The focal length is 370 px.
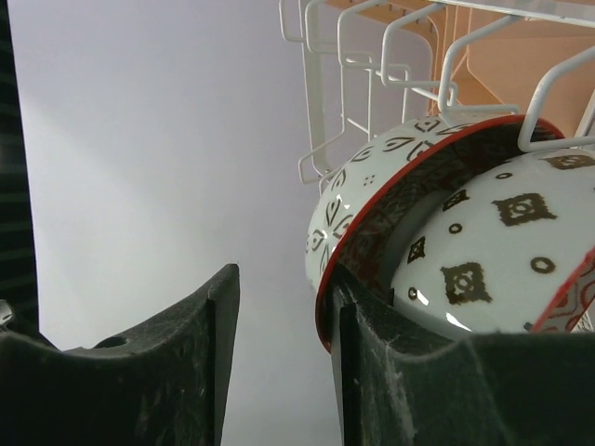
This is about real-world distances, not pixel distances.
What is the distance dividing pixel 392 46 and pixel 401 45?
13mm

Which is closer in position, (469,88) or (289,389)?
(469,88)

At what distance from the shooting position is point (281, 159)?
640 mm

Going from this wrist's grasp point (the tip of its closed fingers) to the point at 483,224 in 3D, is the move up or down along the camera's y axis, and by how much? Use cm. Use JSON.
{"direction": "up", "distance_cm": 1.8}

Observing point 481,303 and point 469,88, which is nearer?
point 481,303

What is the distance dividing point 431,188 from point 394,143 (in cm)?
1.9

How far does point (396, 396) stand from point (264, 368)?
2.327 feet

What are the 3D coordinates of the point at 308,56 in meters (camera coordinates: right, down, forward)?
(0.007, -0.128, 0.278)

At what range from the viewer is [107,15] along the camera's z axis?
2.257ft

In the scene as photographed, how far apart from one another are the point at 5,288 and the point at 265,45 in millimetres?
2436

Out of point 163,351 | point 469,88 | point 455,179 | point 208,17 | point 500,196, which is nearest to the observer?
point 163,351

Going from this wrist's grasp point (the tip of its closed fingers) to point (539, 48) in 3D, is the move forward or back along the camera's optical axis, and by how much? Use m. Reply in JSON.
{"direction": "forward", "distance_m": 0.098}

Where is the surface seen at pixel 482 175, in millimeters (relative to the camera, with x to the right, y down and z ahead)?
(54, -15, 108)

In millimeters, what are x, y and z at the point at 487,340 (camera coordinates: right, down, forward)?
(18, 11, 34)

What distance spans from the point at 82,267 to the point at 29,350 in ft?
2.903

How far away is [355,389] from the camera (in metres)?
0.079

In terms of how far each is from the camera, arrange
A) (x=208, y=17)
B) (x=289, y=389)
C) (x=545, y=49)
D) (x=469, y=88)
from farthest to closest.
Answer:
1. (x=289, y=389)
2. (x=208, y=17)
3. (x=469, y=88)
4. (x=545, y=49)

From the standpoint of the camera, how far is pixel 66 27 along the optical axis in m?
0.716

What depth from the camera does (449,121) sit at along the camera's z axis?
0.389 feet

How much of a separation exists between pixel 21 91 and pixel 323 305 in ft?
3.052

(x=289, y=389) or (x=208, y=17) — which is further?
(x=289, y=389)

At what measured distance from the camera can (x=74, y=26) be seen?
2.331ft

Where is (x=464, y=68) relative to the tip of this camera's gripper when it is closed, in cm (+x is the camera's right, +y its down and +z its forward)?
(14.3, -14.7, 14.9)

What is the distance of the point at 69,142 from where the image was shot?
75.7 cm

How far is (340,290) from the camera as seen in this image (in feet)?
0.368

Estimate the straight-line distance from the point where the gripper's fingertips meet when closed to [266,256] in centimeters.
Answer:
53.0

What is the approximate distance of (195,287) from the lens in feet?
2.378
